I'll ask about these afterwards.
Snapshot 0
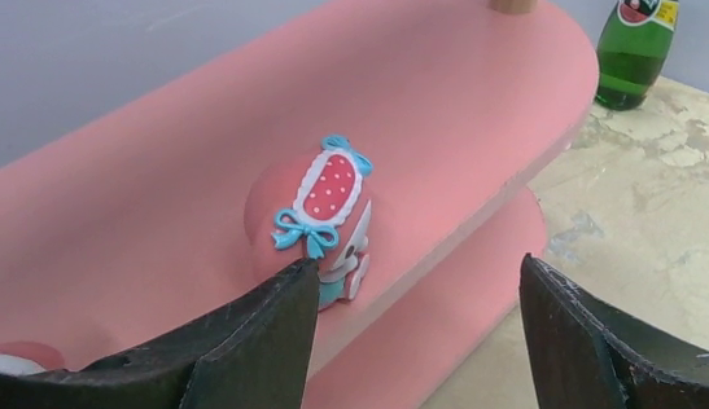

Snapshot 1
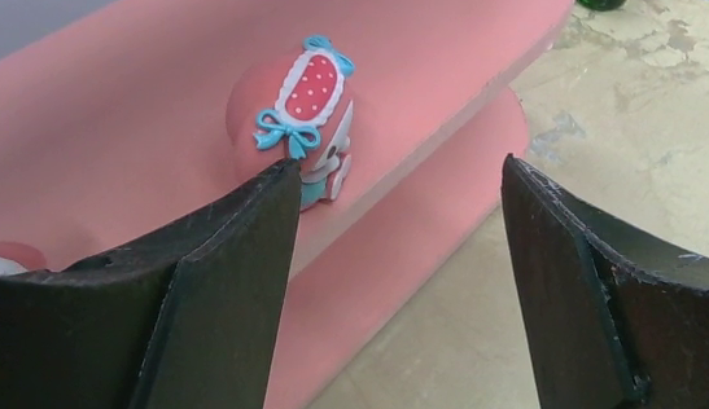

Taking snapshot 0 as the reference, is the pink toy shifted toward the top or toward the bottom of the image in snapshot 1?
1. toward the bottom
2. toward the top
2. toward the top
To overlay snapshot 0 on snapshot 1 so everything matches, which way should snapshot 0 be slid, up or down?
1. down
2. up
2. up
